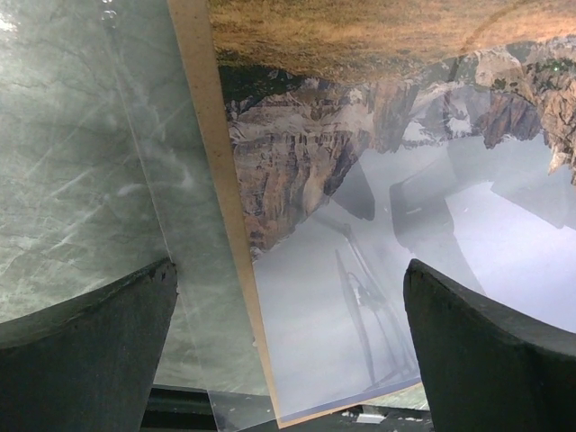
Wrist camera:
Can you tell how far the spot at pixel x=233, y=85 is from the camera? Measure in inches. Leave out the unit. 4.5
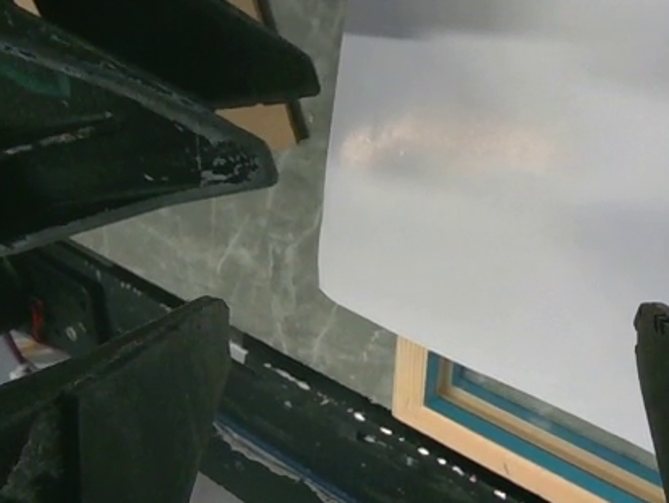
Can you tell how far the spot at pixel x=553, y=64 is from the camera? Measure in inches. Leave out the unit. 8.6
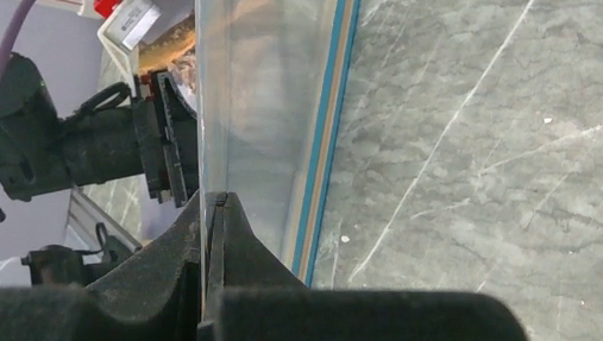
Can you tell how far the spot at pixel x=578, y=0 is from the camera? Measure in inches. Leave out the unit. 11.8
